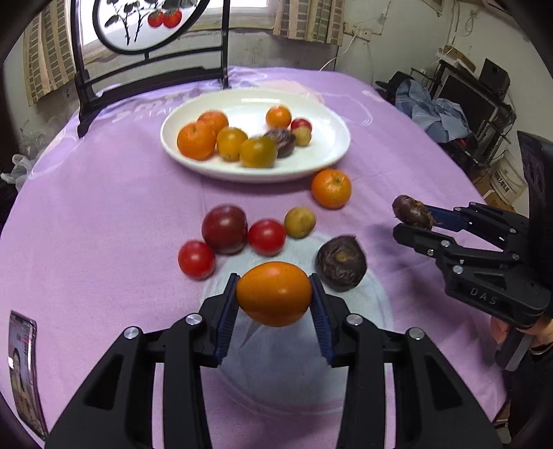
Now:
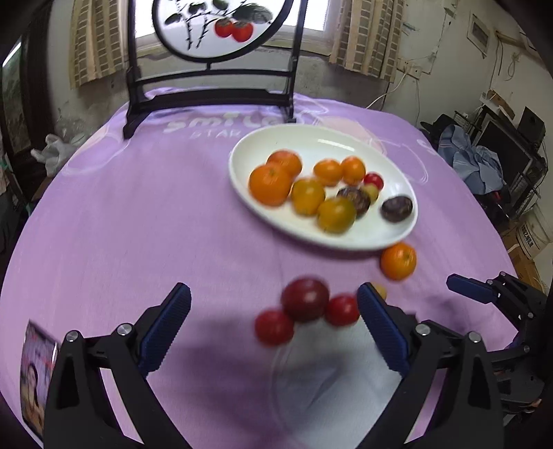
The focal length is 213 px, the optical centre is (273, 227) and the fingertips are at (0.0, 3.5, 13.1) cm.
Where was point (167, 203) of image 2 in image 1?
[113, 177]
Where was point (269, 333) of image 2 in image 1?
[188, 262]
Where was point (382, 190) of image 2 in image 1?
[312, 131]
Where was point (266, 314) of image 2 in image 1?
[185, 245]
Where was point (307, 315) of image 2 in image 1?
[225, 243]
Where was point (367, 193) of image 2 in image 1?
[293, 132]
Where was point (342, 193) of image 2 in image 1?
[267, 135]
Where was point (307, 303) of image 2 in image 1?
[221, 228]
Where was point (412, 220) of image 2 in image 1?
[342, 148]
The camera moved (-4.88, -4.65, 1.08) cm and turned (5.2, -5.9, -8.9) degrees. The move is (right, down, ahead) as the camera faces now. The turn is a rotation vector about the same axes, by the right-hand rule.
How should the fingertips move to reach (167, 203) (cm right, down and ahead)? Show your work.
In image 1: (113, 177)
Lens distortion: too large to triangulate
Estimated depth ≈ 23.3 cm
Right of the camera ≈ -12.8 cm
Down from the camera ≈ -2.9 cm
Offset = (right, down, depth) - fingertips = (-12.8, -2.9, 23.3) - (0.0, 3.5, 13.1) = (-12.8, -6.4, 10.2) cm
Between the fingers? no
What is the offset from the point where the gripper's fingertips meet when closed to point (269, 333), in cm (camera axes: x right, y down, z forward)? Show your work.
In image 1: (188, 262)
Lens distortion: too large to triangulate
Estimated depth ≈ 14.1 cm
Right of the camera ≈ -0.3 cm
Down from the camera ≈ 7.7 cm
Offset = (right, down, depth) - fingertips = (-0.3, 7.7, 14.1) - (0.0, 3.5, 13.1) = (-0.3, 4.2, 1.0) cm
Between the fingers? no
